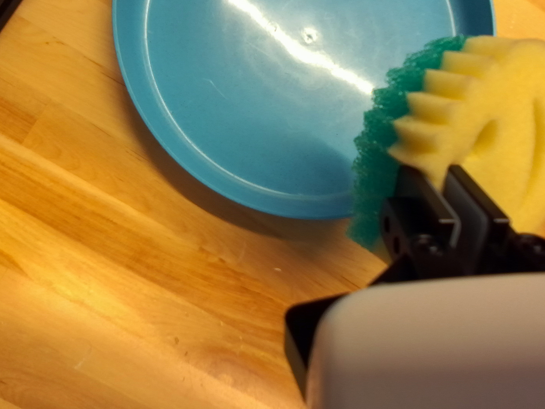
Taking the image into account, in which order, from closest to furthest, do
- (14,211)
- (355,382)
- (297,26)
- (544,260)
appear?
(355,382) < (544,260) < (14,211) < (297,26)

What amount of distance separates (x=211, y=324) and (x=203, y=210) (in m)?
0.08

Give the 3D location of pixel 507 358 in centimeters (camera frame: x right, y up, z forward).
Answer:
(3.7, -2.4, 6.5)

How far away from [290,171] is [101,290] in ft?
0.48

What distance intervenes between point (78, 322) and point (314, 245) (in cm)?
16.1

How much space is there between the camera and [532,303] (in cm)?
7.4

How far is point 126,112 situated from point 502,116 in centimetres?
21.4

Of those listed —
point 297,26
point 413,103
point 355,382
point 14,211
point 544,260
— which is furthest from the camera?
point 297,26

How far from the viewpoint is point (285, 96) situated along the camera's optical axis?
0.905ft

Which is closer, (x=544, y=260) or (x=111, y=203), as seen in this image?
(x=544, y=260)

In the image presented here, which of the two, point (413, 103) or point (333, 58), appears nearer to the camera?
point (413, 103)

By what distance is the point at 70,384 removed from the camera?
0.25 m

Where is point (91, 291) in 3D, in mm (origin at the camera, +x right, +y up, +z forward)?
(-116, -55, 256)

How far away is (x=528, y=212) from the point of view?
6.90 inches

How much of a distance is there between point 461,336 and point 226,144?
0.717 ft

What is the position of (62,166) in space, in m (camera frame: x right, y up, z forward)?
(-0.134, 0.024, 0.255)

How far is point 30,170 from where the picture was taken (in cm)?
25.2

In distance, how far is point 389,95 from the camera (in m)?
0.16

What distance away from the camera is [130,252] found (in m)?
0.26

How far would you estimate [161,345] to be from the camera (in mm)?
262

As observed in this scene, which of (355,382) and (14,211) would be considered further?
(14,211)

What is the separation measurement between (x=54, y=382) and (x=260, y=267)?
14.9cm

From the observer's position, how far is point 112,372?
25.7cm
